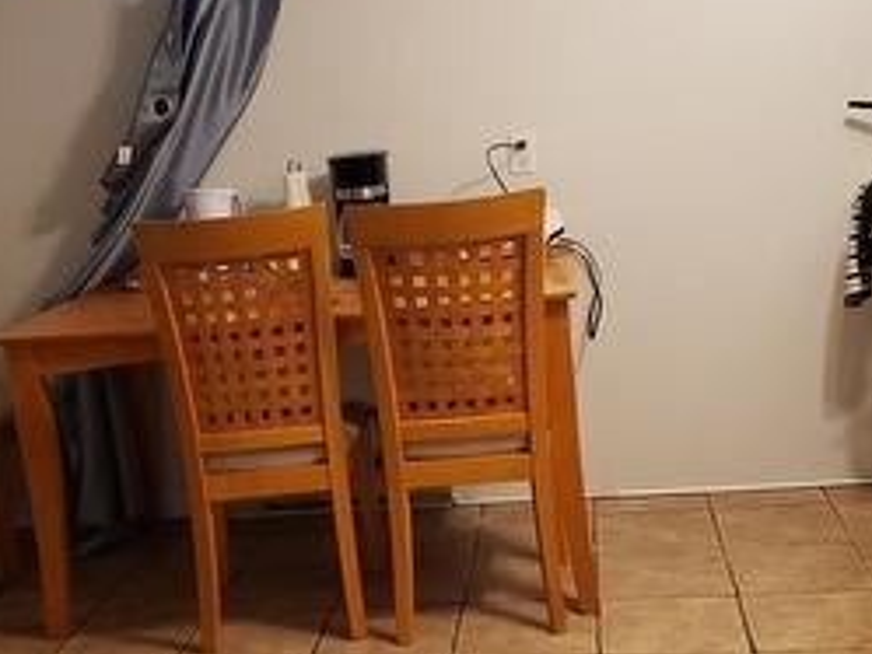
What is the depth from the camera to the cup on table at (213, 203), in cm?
325.4
